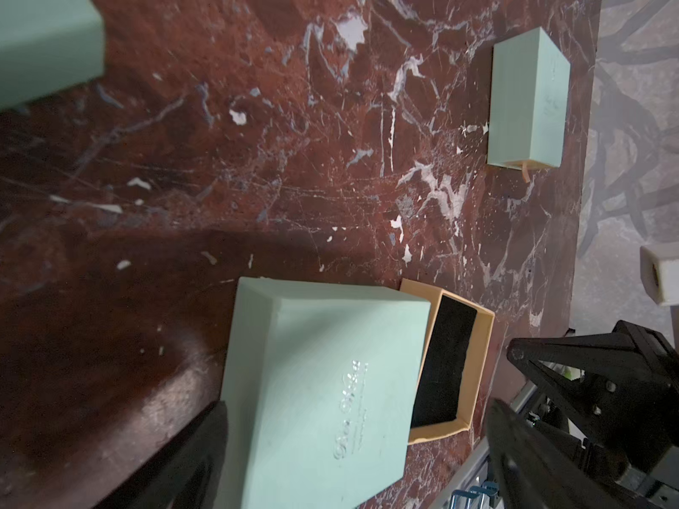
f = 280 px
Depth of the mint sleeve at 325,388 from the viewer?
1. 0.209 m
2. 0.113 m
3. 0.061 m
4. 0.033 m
2.
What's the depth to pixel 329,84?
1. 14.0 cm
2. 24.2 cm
1.
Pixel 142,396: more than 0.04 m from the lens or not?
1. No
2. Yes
2.
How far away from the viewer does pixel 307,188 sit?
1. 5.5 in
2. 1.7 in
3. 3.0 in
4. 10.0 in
1.
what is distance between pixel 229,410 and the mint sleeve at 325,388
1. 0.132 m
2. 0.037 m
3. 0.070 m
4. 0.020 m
2.
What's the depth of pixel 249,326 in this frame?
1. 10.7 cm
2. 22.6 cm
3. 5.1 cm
1.
